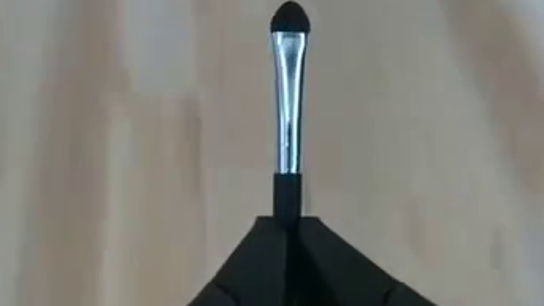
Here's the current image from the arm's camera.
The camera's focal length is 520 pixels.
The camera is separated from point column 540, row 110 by 24.4 cm.
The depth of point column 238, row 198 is 22.4 cm.
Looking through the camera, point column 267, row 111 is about 24.5 cm away.
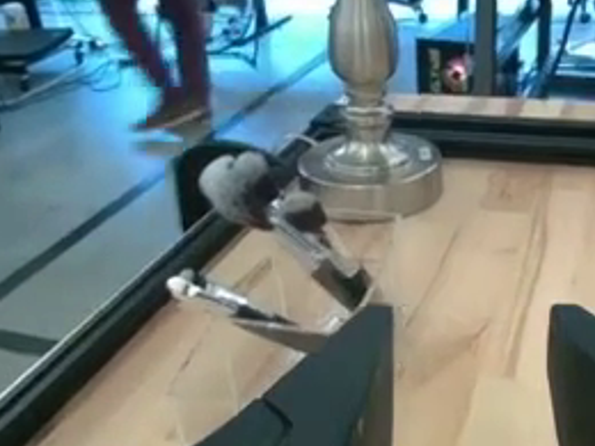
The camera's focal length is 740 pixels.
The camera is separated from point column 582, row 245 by 54.7 cm.
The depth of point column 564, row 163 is 68.5 cm.
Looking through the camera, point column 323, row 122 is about 76.5 cm away.
